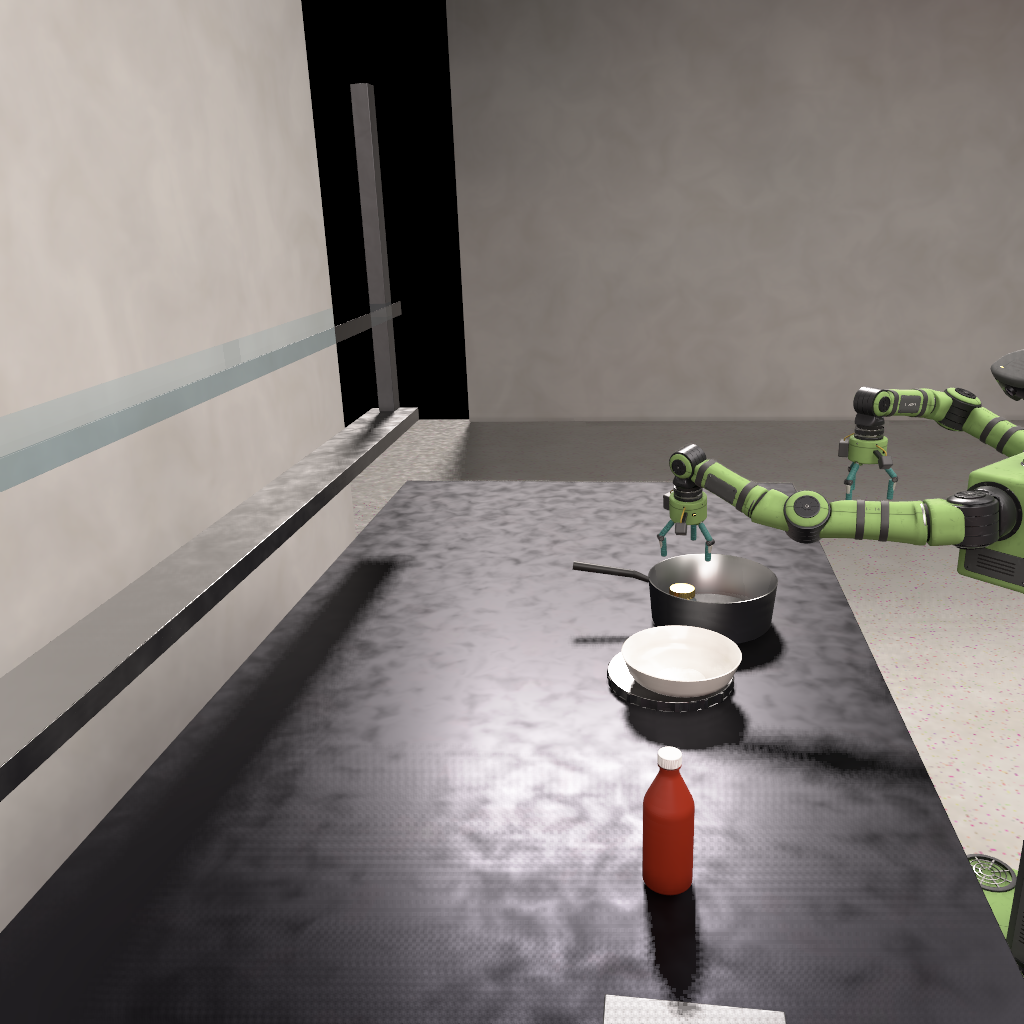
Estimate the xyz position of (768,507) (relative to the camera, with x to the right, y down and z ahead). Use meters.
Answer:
(0.523, -0.009, 1.830)

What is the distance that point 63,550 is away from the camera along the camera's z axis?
2.373 metres

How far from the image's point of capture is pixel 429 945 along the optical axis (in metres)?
1.238

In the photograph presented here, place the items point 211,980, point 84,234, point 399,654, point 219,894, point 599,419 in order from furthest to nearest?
point 599,419
point 84,234
point 399,654
point 219,894
point 211,980

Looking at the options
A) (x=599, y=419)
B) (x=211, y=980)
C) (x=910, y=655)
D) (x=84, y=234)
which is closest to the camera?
(x=211, y=980)

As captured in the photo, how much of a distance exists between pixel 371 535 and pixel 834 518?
1498 millimetres

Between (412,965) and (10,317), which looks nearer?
(412,965)

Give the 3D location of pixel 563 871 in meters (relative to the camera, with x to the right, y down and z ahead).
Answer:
(0.078, 0.547, 1.365)

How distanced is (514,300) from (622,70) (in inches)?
80.56

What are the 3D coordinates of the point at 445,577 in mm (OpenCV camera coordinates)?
(-183, 181, 2472)

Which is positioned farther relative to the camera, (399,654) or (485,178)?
(485,178)

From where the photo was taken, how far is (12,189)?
216.9 centimetres

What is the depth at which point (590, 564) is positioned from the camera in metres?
2.162

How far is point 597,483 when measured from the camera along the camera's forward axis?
127.64 inches

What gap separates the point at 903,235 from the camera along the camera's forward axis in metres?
7.368

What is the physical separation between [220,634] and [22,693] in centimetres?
208.5

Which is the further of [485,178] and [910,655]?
[485,178]

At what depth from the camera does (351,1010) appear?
3.749ft

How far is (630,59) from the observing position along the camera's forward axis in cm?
725.6

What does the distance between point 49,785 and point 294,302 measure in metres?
2.237

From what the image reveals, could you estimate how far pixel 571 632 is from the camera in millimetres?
2125

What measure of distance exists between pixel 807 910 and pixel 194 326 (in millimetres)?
2594

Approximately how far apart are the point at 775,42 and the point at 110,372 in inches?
253.48
